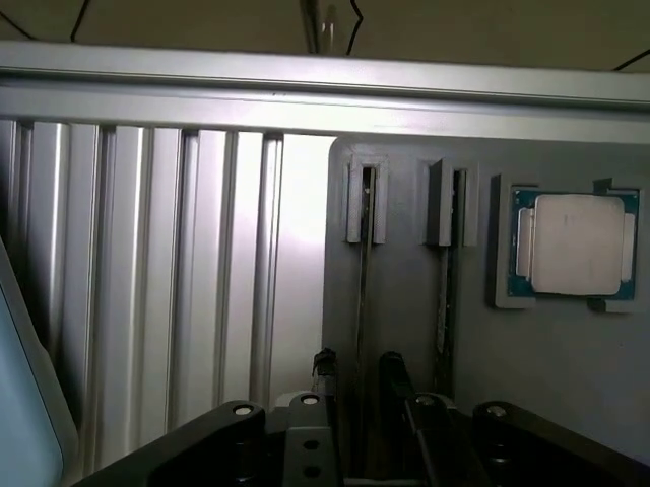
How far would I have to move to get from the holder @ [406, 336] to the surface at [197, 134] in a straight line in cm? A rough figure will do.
14 centimetres
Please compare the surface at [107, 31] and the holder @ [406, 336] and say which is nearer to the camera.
The holder @ [406, 336]
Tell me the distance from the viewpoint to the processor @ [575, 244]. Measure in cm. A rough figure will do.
17 centimetres
